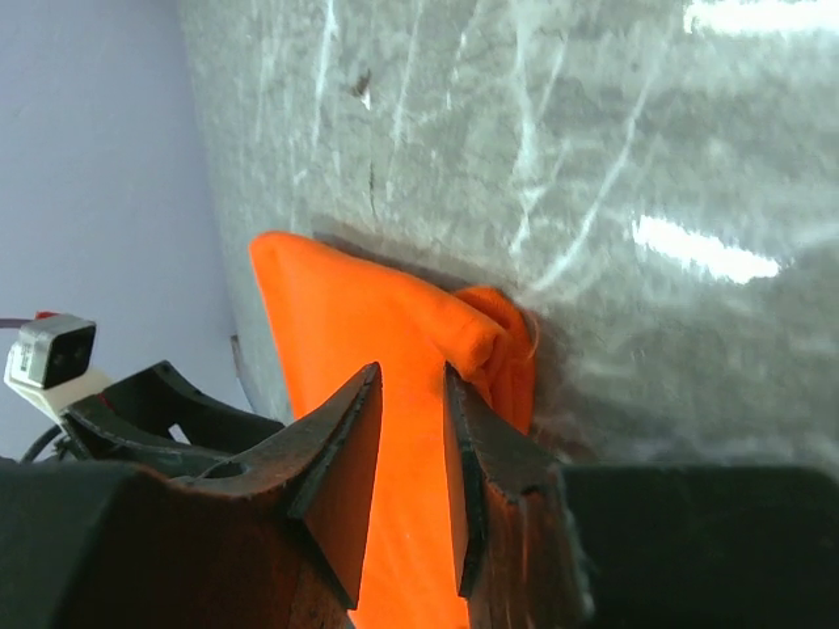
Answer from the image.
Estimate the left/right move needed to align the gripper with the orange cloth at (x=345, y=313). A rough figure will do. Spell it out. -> left: twenty-eight millimetres
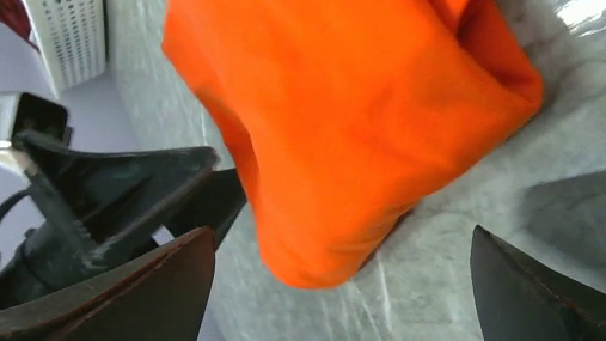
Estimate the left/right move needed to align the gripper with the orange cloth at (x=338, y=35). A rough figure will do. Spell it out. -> left: one millimetre
